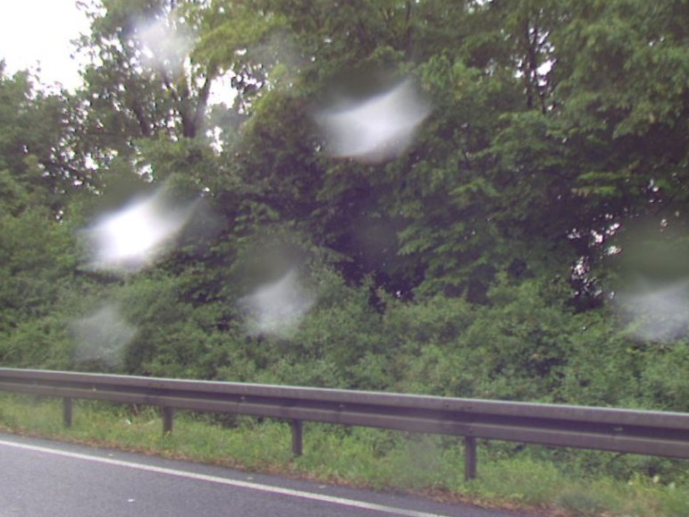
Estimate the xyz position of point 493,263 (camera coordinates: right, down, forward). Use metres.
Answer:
(1.97, 0.07, 11.82)

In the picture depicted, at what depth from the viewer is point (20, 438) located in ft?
34.7

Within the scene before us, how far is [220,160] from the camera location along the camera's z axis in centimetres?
1547

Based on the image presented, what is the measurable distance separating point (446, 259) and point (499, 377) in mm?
1970

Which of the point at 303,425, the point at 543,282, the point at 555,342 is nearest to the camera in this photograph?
the point at 303,425

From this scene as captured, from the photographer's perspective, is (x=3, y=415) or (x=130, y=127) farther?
(x=130, y=127)

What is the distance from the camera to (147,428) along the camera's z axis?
11.4 m

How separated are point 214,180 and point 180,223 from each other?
2429 mm

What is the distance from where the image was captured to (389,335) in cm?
1165

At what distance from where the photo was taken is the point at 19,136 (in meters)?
28.2

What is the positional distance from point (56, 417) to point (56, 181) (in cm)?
2091

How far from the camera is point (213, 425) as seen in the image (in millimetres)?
11597

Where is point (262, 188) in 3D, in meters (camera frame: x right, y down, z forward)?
(-1.32, -1.08, 14.32)

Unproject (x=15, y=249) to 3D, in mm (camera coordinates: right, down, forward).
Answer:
(-6553, -169, 17696)

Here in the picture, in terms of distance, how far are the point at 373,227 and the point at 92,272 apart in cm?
495

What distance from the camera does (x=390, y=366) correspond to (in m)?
11.0

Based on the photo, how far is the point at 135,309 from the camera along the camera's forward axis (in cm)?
1287

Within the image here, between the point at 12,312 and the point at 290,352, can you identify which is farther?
the point at 12,312

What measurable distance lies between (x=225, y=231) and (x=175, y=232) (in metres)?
1.17

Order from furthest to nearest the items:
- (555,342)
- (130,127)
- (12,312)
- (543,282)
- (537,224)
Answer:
1. (130,127)
2. (12,312)
3. (537,224)
4. (543,282)
5. (555,342)

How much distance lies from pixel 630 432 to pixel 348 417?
2575 mm

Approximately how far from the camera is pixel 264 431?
34.0 ft

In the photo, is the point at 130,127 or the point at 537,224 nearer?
the point at 537,224
